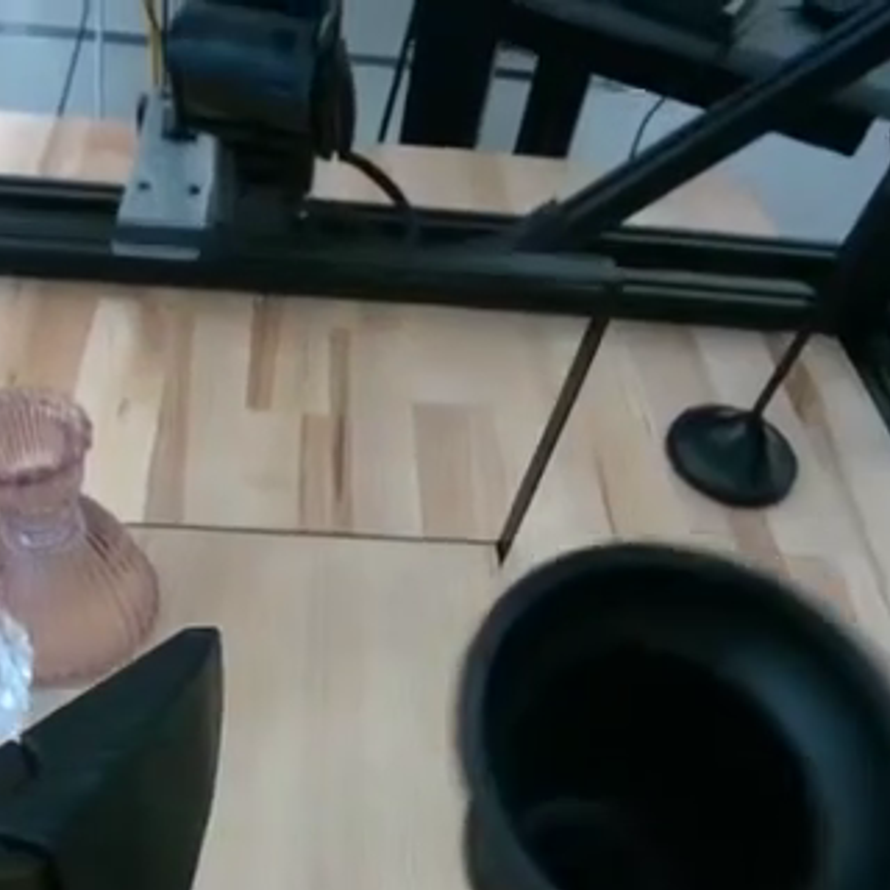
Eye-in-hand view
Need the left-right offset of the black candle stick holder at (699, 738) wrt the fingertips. Right: 0.9 inches
